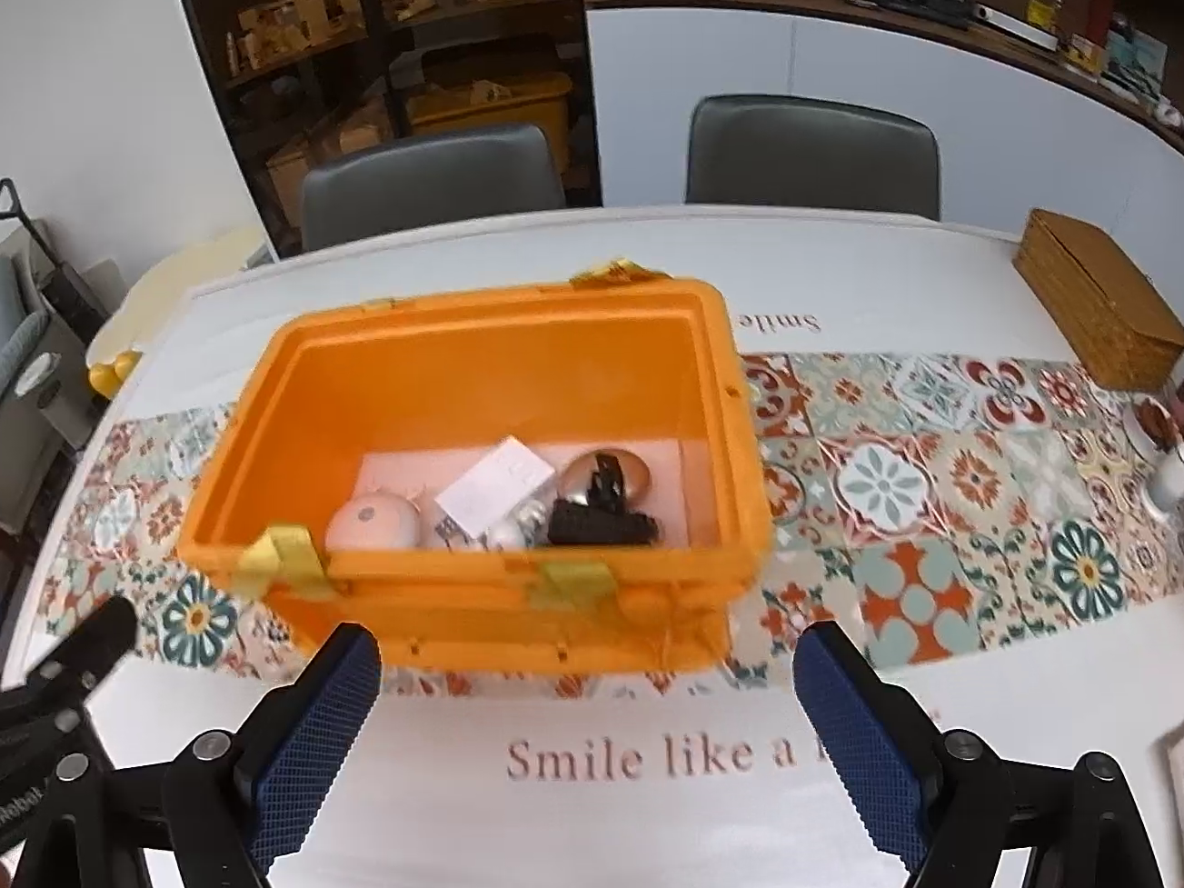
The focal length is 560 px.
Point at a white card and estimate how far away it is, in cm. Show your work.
Position in the image: (510, 474)
Edge pixels: (455, 521), (534, 453)
Size in pixels = sqrt((534 - 455)**2 + (521 - 453)**2) = 104 px
Physical size ~ 7.5 cm
Distance = focal length * physical size / size in pixels = 560 * 7.5 / 104 = 40.4 cm
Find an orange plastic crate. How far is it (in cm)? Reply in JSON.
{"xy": [544, 364], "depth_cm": 36.1}
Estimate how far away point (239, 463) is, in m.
0.29
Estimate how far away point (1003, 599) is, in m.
0.33
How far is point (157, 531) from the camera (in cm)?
43.1
